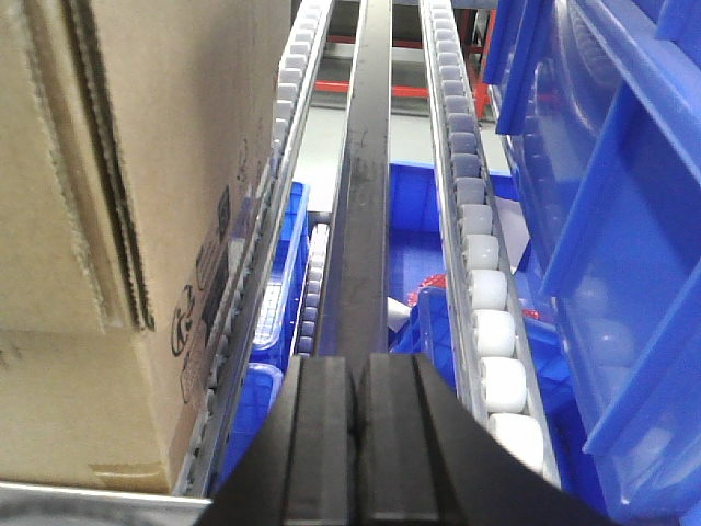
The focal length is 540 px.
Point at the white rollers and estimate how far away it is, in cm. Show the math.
Position in the image: (482, 275)
Edges: (470, 290), (506, 290)
Span in the image = 506 - 470 = 36 px
True span: about 2.4 cm
Distance from the camera = focal length * true span / span in the image = 540 * 2.4 / 36 = 36.0 cm
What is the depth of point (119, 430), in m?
0.214
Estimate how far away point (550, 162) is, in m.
0.365
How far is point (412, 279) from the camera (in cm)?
101.4
